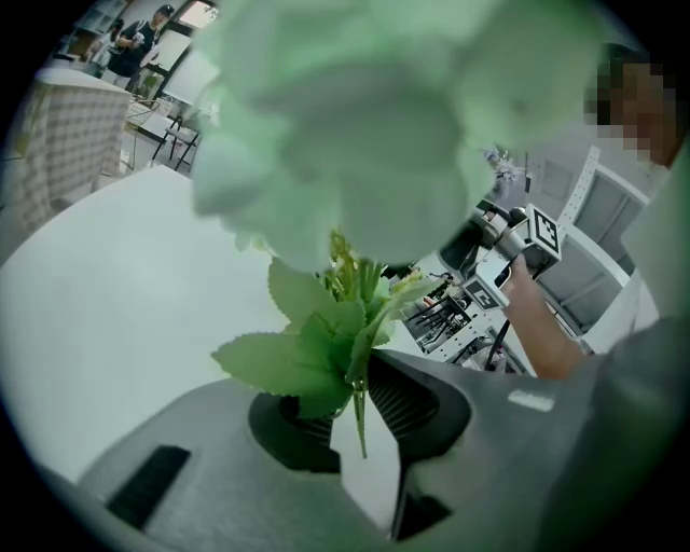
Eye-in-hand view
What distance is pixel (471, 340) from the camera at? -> I'd estimate 42.4 centimetres.
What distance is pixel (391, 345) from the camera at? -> I'd estimate 37.7 centimetres.
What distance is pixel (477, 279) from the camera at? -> I'd estimate 17.2 centimetres.
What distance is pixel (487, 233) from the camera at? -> I'd estimate 18.2 centimetres.
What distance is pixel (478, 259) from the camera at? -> I'd estimate 17.5 centimetres.
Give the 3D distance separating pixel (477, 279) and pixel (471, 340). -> Approximately 39.8 centimetres.
